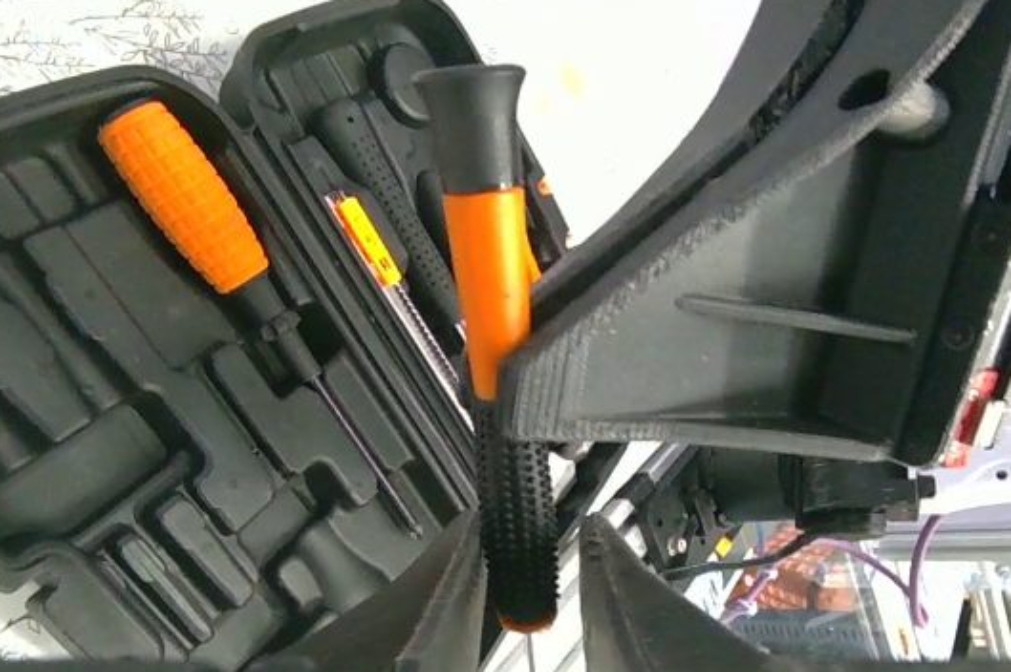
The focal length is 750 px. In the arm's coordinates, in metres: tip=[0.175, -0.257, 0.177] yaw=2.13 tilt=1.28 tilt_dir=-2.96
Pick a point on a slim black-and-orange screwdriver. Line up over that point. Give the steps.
Slim black-and-orange screwdriver: pixel (473, 100)
Where the gripper would land: (197, 549)
Gap right in the image ≈ -0.053 m, after correcting for the viewing angle (in raw pixels, the point is right of the landing spot)
Gap up in the image ≈ 0.049 m
Image right, in the arm's axes = (cos(yaw), sin(yaw)) = (cos(2.13), sin(2.13)) = (-0.531, 0.848)
Image up, in the arm's axes = (-sin(yaw), cos(yaw)) = (-0.848, -0.531)
Move = gap right × image right + gap up × image up = -0.053 × (-0.531, 0.848) + 0.049 × (-0.848, -0.531) = (-0.013, -0.071) m
Target = tip + move = (0.175, -0.257) + (-0.013, -0.071) = (0.162, -0.328) m
Length of the move = √((-0.013)² + (-0.071)²) = 0.072 m
Lined up to begin with (within 0.02 m)? 0.072 ≥ 0.02, so no
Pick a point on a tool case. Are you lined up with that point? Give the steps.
Tool case: pixel (132, 466)
Where the gripper would land: (197, 549)
Gap right in the image ≈ -0.018 m
Gap up in the image ≈ 0.026 m
Image right, in the arm's axes = (cos(yaw), sin(yaw)) = (cos(2.13), sin(2.13)) = (-0.531, 0.848)
Image up, in the arm's axes = (-sin(yaw), cos(yaw)) = (-0.848, -0.531)
Move = gap right × image right + gap up × image up = -0.018 × (-0.531, 0.848) + 0.026 × (-0.848, -0.531) = (-0.012, -0.029) m
Target = tip + move = (0.175, -0.257) + (-0.012, -0.029) = (0.163, -0.286) m
Length of the move = √((-0.012)² + (-0.029)²) = 0.031 m
Lined up (within 0.02 m)? 0.031 ≥ 0.02, so no
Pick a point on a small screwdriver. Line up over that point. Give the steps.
Small screwdriver: pixel (174, 182)
Where the gripper would land: (197, 549)
Gap right in the image ≈ -0.024 m
Gap up in the image ≈ 0.116 m
Image right, in the arm's axes = (cos(yaw), sin(yaw)) = (cos(2.13), sin(2.13)) = (-0.531, 0.848)
Image up, in the arm's axes = (-sin(yaw), cos(yaw)) = (-0.848, -0.531)
Move = gap right × image right + gap up × image up = -0.024 × (-0.531, 0.848) + 0.116 × (-0.848, -0.531) = (-0.086, -0.082) m
Target = tip + move = (0.175, -0.257) + (-0.086, -0.082) = (0.089, -0.339) m
Length of the move = √((-0.086)² + (-0.082)²) = 0.119 m
Lined up to begin with (within 0.02 m)? 0.119 ≥ 0.02, so no
